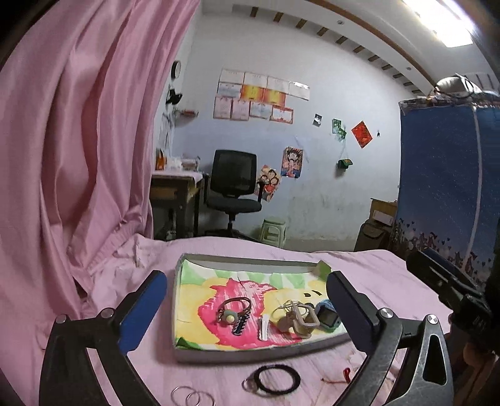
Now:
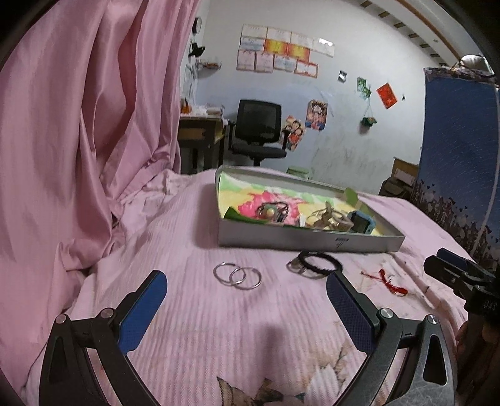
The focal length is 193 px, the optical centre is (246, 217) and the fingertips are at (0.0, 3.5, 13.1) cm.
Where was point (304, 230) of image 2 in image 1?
[261, 351]
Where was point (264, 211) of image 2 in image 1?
[224, 317]
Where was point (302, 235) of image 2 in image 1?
[260, 353]
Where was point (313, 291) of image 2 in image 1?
out of view
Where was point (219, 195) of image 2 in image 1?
[180, 293]
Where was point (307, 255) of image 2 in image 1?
[265, 369]
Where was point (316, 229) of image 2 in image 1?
[275, 342]
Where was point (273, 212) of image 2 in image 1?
[233, 319]
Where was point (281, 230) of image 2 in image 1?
[235, 353]
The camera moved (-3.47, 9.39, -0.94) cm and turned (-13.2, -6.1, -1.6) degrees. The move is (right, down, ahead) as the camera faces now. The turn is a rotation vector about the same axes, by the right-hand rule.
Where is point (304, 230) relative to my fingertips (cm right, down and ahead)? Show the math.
In image 1: (261, 351)
Lens distortion: too large to triangulate
Depth by eye: about 22.1 cm
Right of the camera: about 6.8 cm
Down from the camera: about 1.5 cm
From the fingertips = (right, down, depth) - fingertips = (6.8, 1.5, 22.1) - (0.0, 3.5, 13.1) = (6.8, -2.0, 9.0) cm
Would closing now pinch that exact spot? no
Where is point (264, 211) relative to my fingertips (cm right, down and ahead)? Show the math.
In image 1: (224, 317)
Lens distortion: too large to triangulate
Depth by eye: about 29.6 cm
Right of the camera = (x - centre x) * depth / focal length = (264 - 246) * 29.6 / 193 = 2.8 cm
Down from the camera = (y - centre y) * depth / focal length = (211 - 217) * 29.6 / 193 = -0.9 cm
From the fingertips = (right, down, depth) - fingertips = (2.8, -0.9, 29.6) - (0.0, 3.5, 13.1) = (2.8, -4.4, 16.5) cm
Would closing now pinch that exact spot? no
